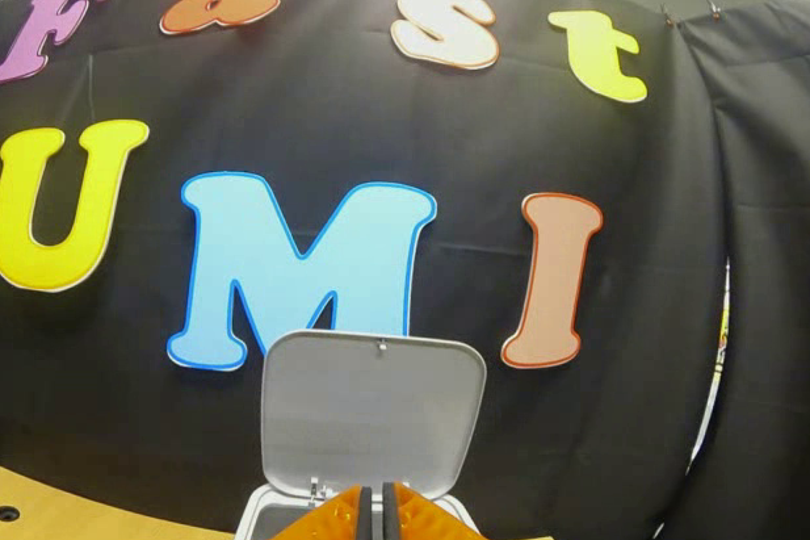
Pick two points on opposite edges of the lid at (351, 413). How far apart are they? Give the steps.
Real size: about 19.1 cm
Edge pixels: (261, 412), (475, 416)
Apparent size = sqrt((475 - 261)^2 + (416 - 412)^2) = 214 px
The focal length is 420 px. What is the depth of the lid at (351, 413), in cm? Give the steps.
Depth = focal length * real size / apparent size = 420 * 19.1 / 214 = 37.5 cm
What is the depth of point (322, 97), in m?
0.526
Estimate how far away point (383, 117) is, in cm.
53.7
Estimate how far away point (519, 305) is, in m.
0.575
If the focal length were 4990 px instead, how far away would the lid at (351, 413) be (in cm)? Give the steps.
Depth = focal length * real size / apparent size = 4990 * 19.1 / 214 = 445.4 cm
